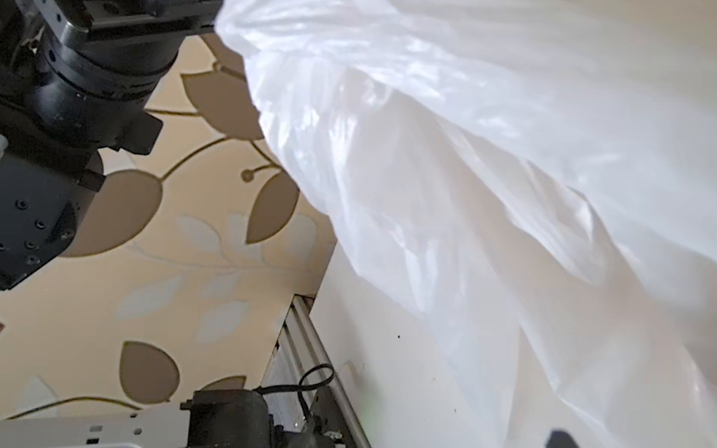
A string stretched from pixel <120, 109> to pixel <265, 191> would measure 48.0 centimeters.
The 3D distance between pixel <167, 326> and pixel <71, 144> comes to 51.8 centimeters.
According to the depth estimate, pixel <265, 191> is 75.7 centimeters from the camera.
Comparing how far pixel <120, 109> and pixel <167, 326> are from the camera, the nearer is pixel <120, 109>.
